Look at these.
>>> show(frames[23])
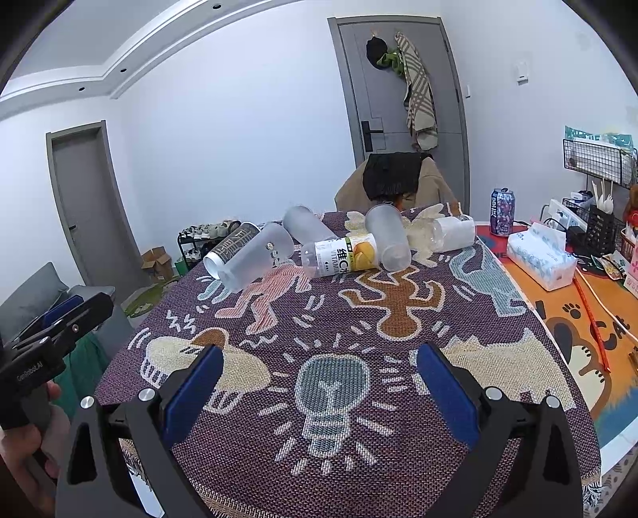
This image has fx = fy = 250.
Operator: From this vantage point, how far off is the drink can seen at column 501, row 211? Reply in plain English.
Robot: Depth: 442 mm.
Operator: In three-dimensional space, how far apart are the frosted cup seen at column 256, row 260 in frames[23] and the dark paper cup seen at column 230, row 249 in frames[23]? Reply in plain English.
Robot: ~80 mm
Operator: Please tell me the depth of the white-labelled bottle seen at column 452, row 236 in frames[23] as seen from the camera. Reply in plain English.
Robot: Depth: 419 mm.
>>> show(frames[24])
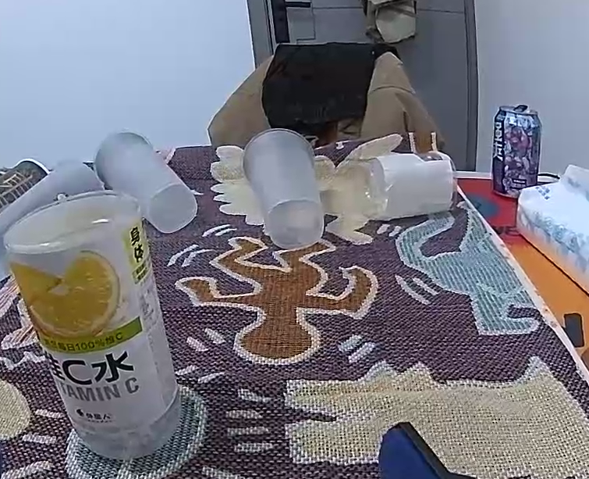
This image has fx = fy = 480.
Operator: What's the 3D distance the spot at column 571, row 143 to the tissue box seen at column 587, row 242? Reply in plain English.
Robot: I'd say 1010 mm.
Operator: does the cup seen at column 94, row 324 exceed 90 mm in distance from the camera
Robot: Yes
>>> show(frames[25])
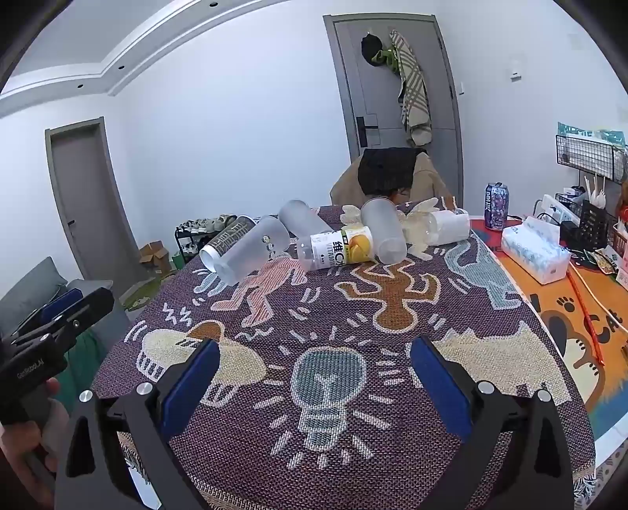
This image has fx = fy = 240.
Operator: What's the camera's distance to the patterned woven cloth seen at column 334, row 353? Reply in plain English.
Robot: 263 mm or so.
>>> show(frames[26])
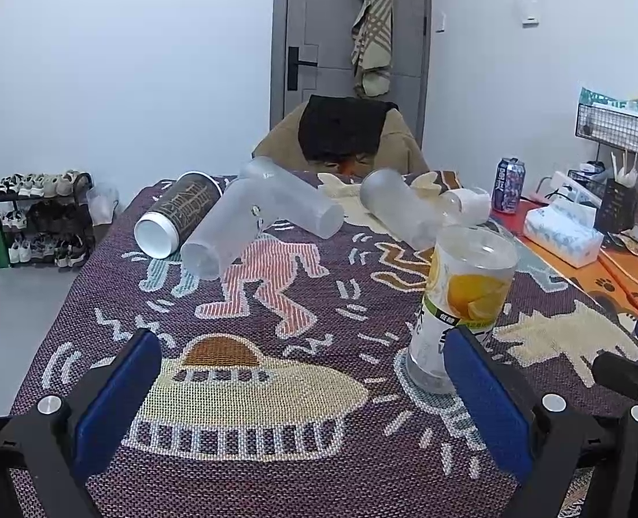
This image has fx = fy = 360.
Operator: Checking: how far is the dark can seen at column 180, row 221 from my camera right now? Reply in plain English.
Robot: About 434 mm.
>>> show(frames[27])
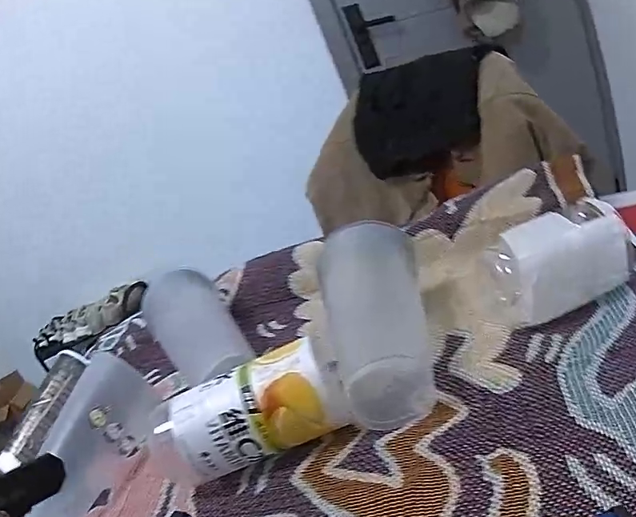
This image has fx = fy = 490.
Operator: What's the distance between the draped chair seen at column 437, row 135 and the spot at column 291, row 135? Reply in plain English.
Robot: 903 mm or so.
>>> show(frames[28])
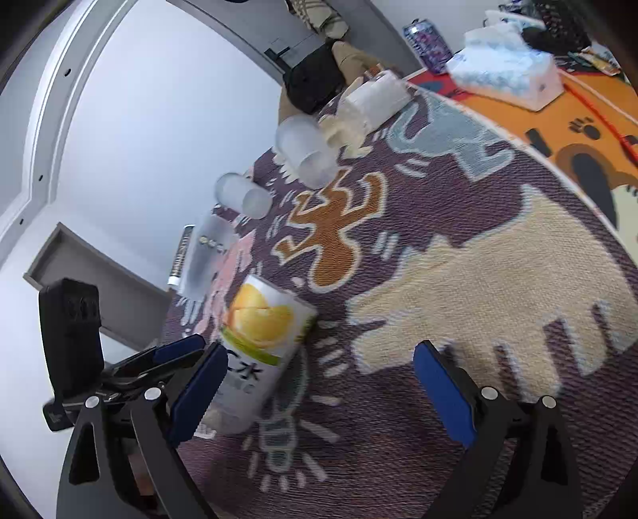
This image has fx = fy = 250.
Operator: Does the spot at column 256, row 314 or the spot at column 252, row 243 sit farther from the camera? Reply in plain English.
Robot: The spot at column 252, row 243 is deeper.
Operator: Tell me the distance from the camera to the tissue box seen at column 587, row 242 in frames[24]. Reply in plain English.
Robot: Approximately 366 mm.
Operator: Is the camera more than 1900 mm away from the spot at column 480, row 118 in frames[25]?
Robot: No
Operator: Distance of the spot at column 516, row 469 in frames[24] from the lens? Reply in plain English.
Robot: Estimated at 210 mm.
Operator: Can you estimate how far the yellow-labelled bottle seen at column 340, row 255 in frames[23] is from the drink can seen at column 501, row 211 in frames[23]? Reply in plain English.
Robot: It's about 410 mm.
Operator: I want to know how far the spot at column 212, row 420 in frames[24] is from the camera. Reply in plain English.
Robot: About 253 mm from the camera.
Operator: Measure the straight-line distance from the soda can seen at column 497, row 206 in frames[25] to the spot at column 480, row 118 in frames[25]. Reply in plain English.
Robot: approx 1163 mm
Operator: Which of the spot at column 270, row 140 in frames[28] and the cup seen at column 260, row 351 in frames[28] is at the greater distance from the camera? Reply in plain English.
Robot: The spot at column 270, row 140 in frames[28] lies farther out.
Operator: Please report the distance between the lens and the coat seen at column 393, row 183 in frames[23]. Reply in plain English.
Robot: Maybe 992 mm.
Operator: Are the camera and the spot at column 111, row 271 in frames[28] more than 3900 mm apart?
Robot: No
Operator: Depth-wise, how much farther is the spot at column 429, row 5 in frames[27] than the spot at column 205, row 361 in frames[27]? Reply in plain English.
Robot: About 1096 mm.
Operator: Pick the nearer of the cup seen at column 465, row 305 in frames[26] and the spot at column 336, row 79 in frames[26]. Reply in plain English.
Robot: The cup seen at column 465, row 305 in frames[26].
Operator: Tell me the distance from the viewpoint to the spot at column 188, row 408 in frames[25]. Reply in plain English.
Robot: I'd estimate 74 mm.
